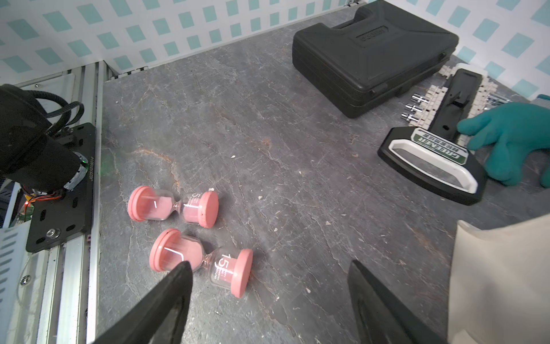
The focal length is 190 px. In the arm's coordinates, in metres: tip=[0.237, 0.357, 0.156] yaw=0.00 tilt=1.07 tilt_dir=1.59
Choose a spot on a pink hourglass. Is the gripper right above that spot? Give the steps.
Pink hourglass: pixel (228, 263)
Spot straight below the gripper: (275, 295)
Error right in the picture ≈ -0.047 m
Error up in the picture ≈ 0.023 m
Picture right, in the arm's axes = (cos(yaw), sin(yaw)) = (cos(0.00), sin(0.00)) = (1.000, 0.000)
Picture up, in the arm's axes = (-sin(yaw), cos(yaw)) = (0.000, 1.000)
Move = error right × picture right + error up × picture up = -0.047 × (1.000, 0.000) + 0.023 × (0.000, 1.000) = (-0.047, 0.023) m
Target = tip + move = (0.237, 0.357) + (-0.047, 0.023) = (0.190, 0.380) m
Distance to move = √((-0.047)² + 0.023²) = 0.052 m
Lined up (within 0.02 m)? 0.052 ≥ 0.02, so no
